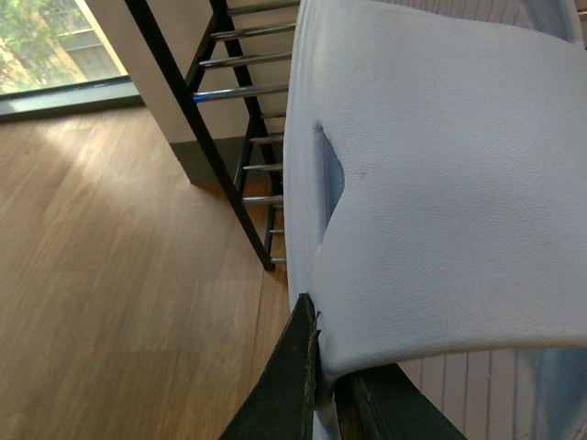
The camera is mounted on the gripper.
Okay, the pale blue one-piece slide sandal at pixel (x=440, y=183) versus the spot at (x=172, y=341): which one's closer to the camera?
The pale blue one-piece slide sandal at pixel (x=440, y=183).
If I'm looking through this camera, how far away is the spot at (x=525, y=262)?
About 62 millimeters.
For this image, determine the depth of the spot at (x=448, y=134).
About 74 millimeters.
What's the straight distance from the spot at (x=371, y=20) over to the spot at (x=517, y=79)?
About 40 millimeters.
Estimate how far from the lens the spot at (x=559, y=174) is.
About 69 millimeters.
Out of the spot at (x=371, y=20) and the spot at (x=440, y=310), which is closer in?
The spot at (x=440, y=310).
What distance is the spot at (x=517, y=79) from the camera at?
About 84 millimeters.
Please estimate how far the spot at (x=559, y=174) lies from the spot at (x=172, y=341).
About 656 millimeters.
